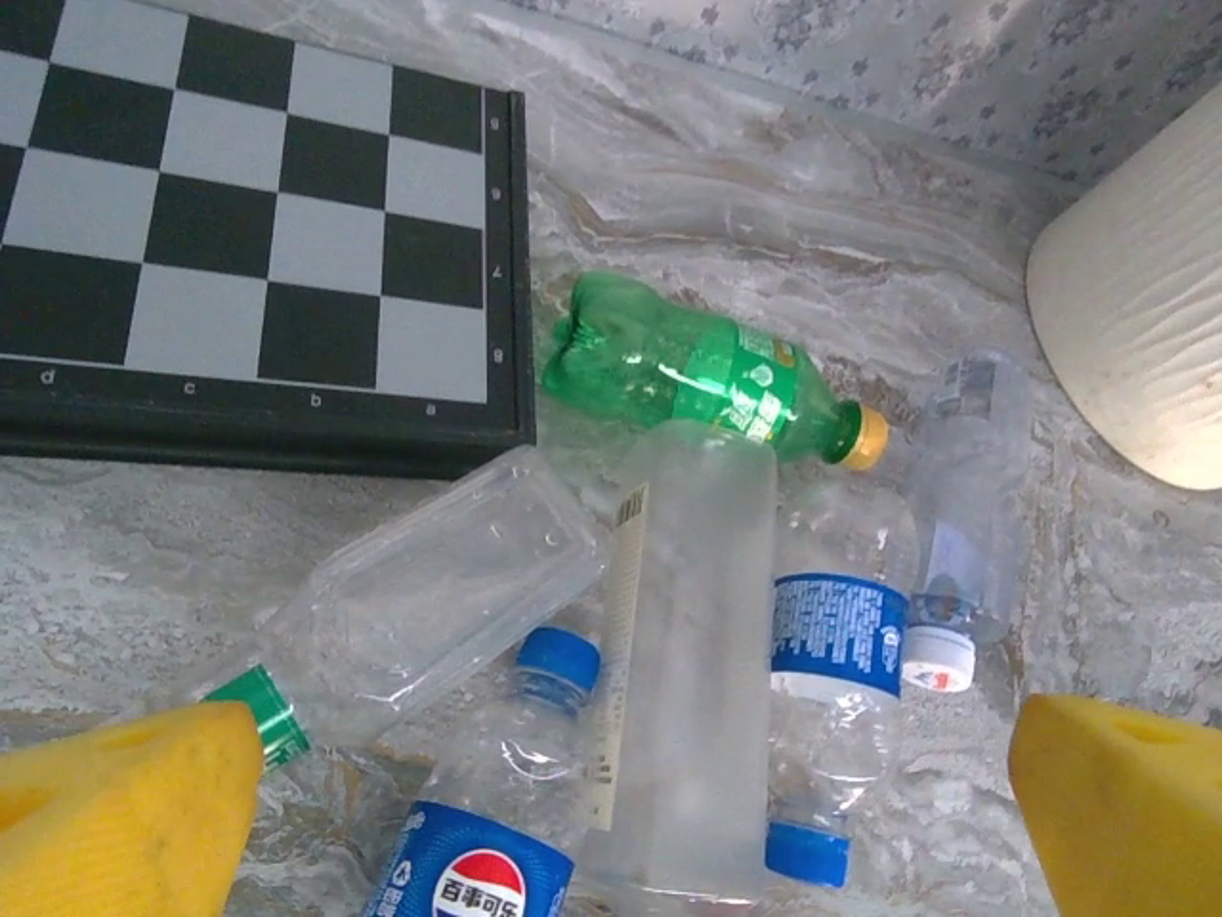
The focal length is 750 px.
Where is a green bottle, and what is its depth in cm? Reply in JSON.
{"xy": [646, 362], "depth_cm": 30.7}
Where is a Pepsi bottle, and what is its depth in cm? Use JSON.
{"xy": [493, 830], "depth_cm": 22.0}
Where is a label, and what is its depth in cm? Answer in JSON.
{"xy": [461, 864], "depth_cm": 21.3}
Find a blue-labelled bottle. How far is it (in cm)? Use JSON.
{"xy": [846, 535], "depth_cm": 31.0}
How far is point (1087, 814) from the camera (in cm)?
7.8
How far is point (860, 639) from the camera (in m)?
0.289
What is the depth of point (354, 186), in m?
0.297
